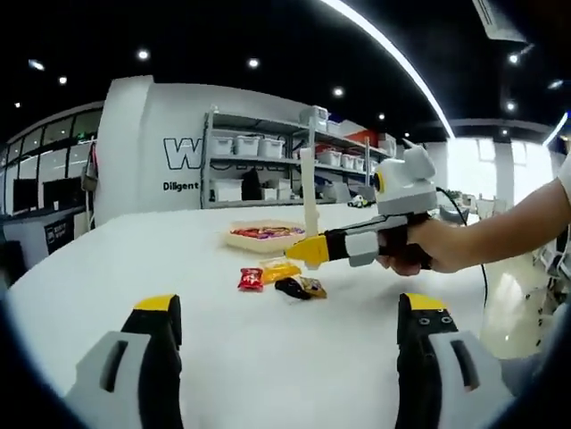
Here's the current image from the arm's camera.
With the white table @ column 268, row 340 set to zero depth, the surface at column 159, row 240 sits at 25 cm.
In camera coordinates, the surface at column 277, row 177 has a depth of 311 cm.
The range from the camera to the surface at column 375, row 65 is 211 cm.
The depth at the surface at column 322, row 155 is 311 cm.
